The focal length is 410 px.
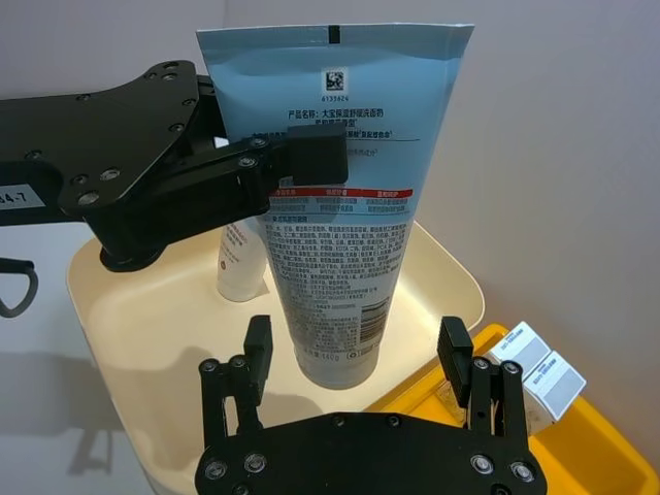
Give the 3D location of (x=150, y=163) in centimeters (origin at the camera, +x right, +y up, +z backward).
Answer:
(-5.1, 2.3, -11.2)

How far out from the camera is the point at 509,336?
0.357m

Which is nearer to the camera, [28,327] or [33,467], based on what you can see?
[33,467]

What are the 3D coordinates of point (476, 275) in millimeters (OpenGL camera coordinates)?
(157, -31, -438)

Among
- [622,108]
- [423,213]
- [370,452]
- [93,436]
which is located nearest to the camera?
[370,452]

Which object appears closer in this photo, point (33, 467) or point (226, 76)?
point (226, 76)

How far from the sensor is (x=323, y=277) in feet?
0.560

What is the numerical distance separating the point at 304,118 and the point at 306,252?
0.055m

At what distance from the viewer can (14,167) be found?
0.115 meters

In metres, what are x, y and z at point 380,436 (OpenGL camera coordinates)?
(0.014, -0.054, -0.115)

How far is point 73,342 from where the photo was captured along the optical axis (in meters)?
0.370

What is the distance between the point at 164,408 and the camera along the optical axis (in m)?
0.348

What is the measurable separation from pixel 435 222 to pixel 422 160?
0.338 meters

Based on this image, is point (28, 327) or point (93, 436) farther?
point (28, 327)

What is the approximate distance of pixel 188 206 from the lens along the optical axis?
116 mm

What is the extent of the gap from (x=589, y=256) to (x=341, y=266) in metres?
0.277

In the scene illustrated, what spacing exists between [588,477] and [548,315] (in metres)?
0.155

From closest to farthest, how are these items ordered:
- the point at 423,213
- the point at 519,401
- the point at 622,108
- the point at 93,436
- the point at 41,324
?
1. the point at 519,401
2. the point at 622,108
3. the point at 93,436
4. the point at 41,324
5. the point at 423,213

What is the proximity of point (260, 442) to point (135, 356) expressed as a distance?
1.013 ft

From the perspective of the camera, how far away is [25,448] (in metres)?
0.308

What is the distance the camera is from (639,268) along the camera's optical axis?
31.4 centimetres

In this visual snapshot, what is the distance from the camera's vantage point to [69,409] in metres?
0.331

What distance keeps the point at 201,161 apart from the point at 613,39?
31.5cm
